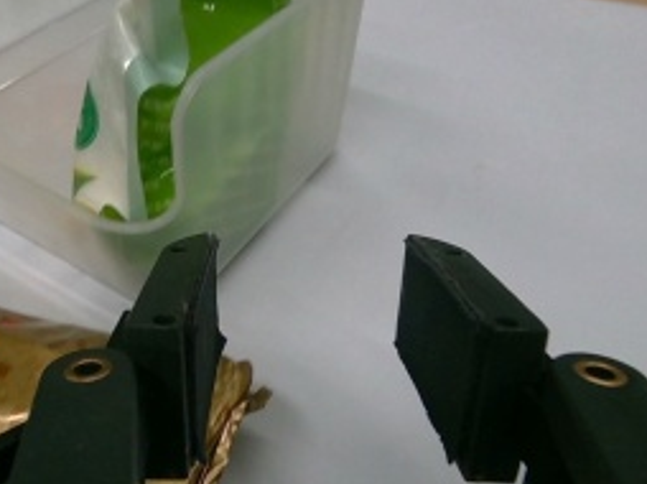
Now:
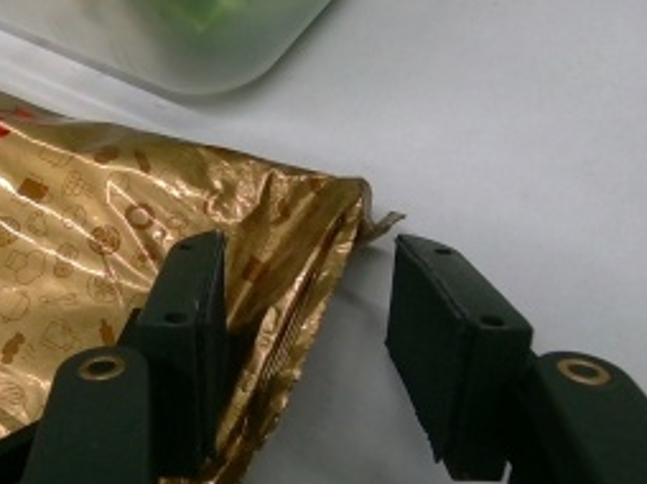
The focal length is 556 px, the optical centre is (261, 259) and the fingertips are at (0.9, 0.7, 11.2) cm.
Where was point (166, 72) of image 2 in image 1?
[124, 277]
